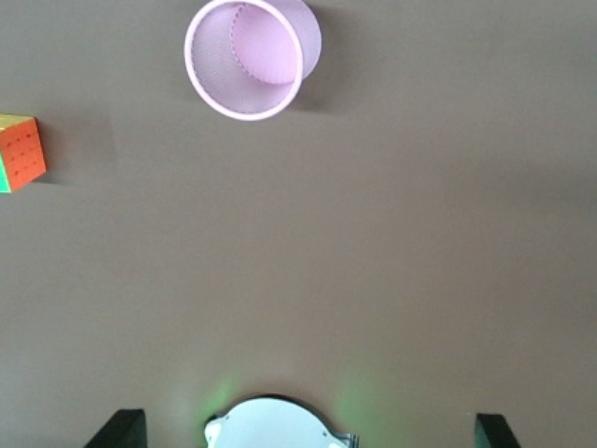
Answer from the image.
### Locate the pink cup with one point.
[248, 56]

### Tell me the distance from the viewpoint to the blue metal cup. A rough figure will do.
No blue metal cup in view, so I can't say.

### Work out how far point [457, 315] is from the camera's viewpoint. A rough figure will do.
It's roughly 58 centimeters from the lens.

